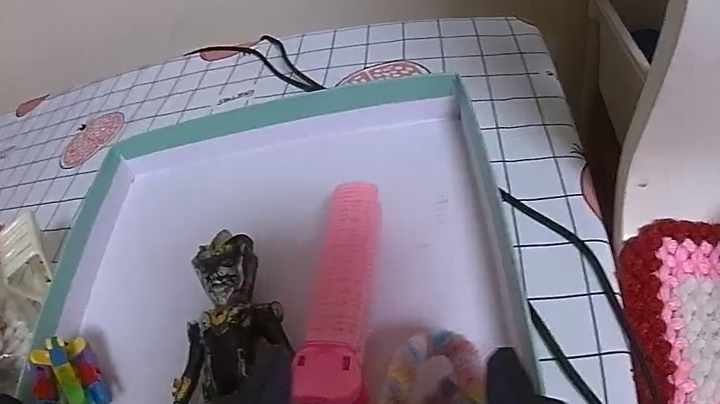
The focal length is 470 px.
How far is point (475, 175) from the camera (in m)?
0.233
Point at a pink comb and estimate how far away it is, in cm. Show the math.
Location: (345, 290)
Opposite edges: (308, 301), (369, 306)
Size in the image = sqrt((369 - 308)^2 + (306 - 301)^2) = 61 px
True size ≈ 2.4 cm
Distance = focal length * true size / size in the image = 470 * 2.4 / 61 = 18.5 cm
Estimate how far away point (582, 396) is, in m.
0.164
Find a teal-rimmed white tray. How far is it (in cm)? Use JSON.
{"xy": [292, 106], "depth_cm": 26.3}
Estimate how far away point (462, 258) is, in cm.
20.8
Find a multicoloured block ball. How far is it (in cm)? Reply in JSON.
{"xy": [68, 378], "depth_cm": 16.2}
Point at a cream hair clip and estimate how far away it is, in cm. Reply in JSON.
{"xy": [24, 259], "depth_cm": 19.8}
